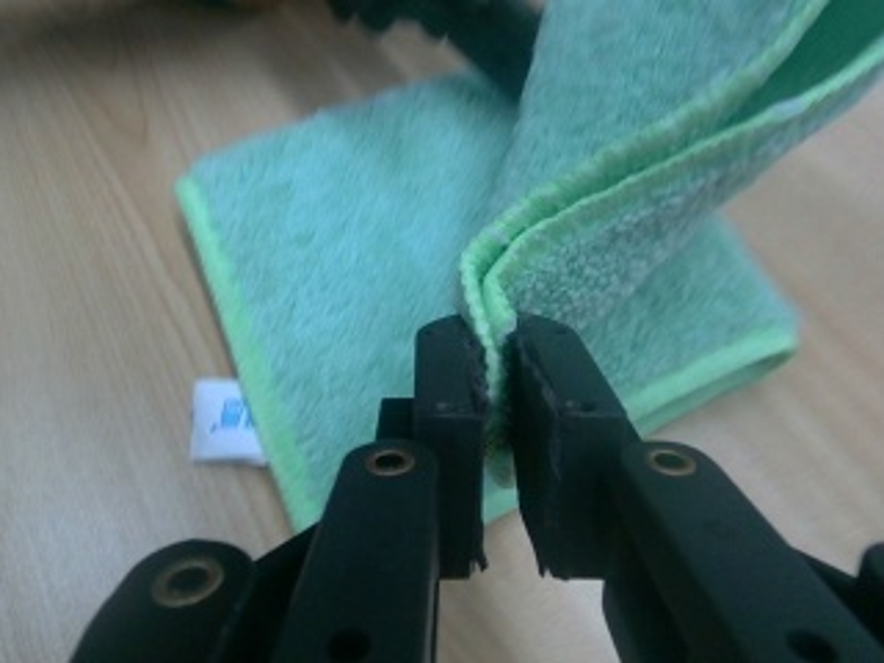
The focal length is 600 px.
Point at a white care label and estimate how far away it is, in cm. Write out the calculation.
Position in the image: (225, 443)
Edges: (229, 379), (229, 459)
Size in the image = 459 - 379 = 80 px
Actual size ~ 2.1 cm
Depth = focal length * actual size / size in the image = 600 * 2.1 / 80 = 15.8 cm
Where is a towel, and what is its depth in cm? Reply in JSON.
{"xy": [446, 200], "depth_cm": 17.3}
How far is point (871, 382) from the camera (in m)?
0.150
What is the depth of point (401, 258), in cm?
16.7
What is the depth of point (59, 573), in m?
0.142
